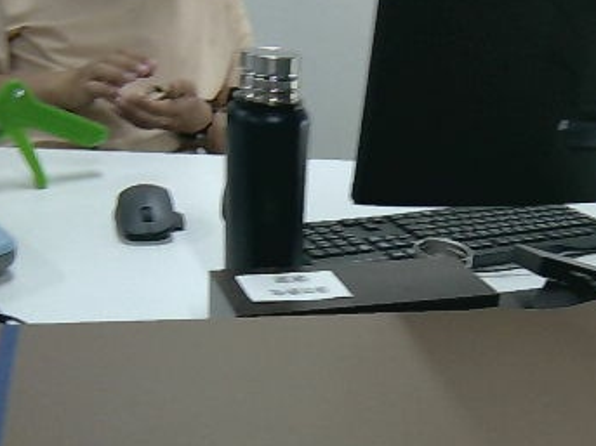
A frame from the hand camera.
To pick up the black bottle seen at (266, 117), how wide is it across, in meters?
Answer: 0.059m
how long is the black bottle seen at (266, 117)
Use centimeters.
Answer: 16.5cm
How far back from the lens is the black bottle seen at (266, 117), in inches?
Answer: 23.1in
